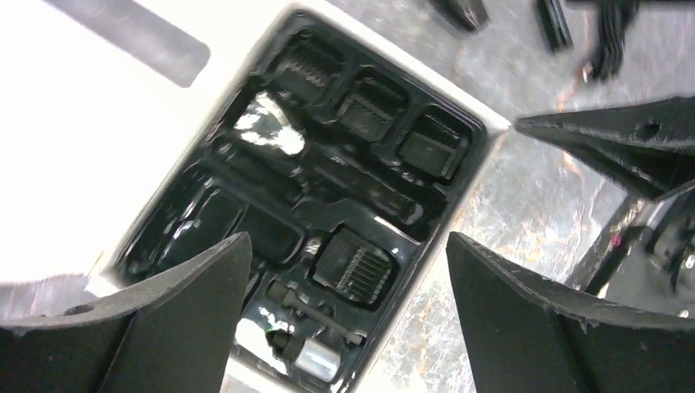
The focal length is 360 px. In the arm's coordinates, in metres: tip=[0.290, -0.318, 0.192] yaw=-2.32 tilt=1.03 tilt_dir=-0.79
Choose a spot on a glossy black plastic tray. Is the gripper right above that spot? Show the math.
Glossy black plastic tray: pixel (387, 164)
Spot straight below the gripper: (337, 245)
Error right in the image ≈ 0.039 m
Error up in the image ≈ 0.065 m
Image right, in the arm's axes = (cos(yaw), sin(yaw)) = (cos(-2.32), sin(-2.32)) = (-0.681, -0.732)
Image up, in the arm's axes = (-sin(yaw), cos(yaw)) = (0.732, -0.681)
Move = error right · image right + error up · image up = 0.039 · (-0.681, -0.732) + 0.065 · (0.732, -0.681) = (0.021, -0.073) m
Goal = tip + move = (0.290, -0.318) + (0.021, -0.073) = (0.311, -0.391) m
Distance to move = √(0.021² + (-0.073)²) = 0.076 m
Lined up (within 0.02 m)? 0.076 ≥ 0.02, so no
